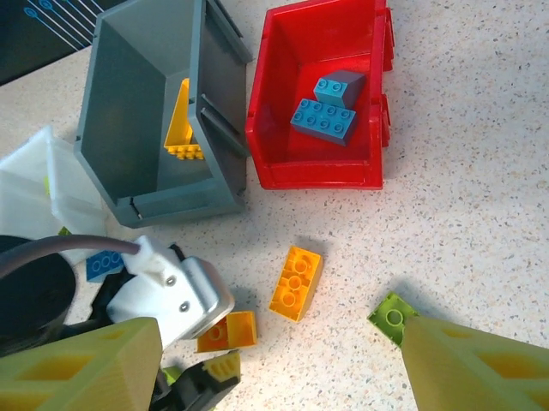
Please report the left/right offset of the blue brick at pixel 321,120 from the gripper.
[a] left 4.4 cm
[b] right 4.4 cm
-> [b] right 4.4 cm
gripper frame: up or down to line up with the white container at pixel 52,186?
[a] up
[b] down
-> [b] down
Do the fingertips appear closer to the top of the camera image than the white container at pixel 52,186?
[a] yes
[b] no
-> [b] no
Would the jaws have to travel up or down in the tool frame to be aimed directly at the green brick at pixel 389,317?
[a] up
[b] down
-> [b] down
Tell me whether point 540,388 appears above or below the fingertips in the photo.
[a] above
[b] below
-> [b] below
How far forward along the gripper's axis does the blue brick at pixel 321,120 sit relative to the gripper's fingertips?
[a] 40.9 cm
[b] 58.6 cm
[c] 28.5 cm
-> [c] 28.5 cm
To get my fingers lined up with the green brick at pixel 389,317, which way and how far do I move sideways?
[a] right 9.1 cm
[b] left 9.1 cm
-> [a] right 9.1 cm
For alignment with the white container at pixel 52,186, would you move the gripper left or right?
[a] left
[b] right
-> [a] left
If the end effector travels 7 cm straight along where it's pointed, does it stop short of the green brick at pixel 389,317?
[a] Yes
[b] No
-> [a] Yes
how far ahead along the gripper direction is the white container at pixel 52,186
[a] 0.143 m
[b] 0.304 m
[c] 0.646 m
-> [b] 0.304 m
